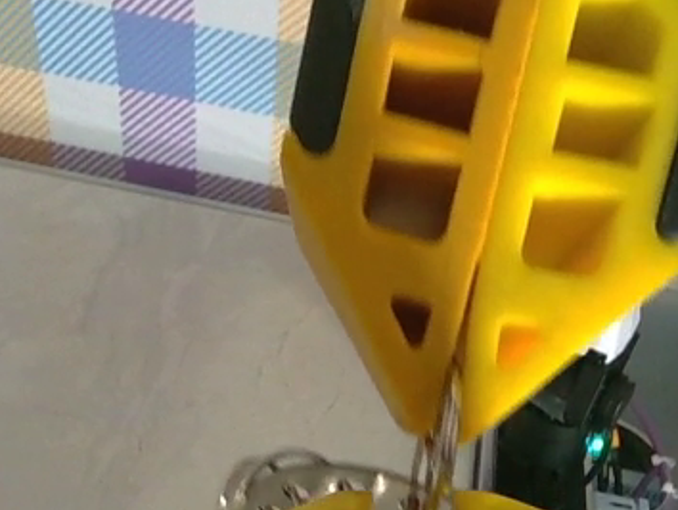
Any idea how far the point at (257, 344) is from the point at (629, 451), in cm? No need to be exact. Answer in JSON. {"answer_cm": 32}
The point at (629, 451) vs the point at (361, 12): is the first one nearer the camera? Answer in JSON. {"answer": false}
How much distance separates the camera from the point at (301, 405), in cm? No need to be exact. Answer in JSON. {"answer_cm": 61}
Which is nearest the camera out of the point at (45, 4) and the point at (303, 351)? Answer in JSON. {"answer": "point at (303, 351)"}
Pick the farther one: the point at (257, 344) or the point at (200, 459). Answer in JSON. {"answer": "point at (257, 344)"}
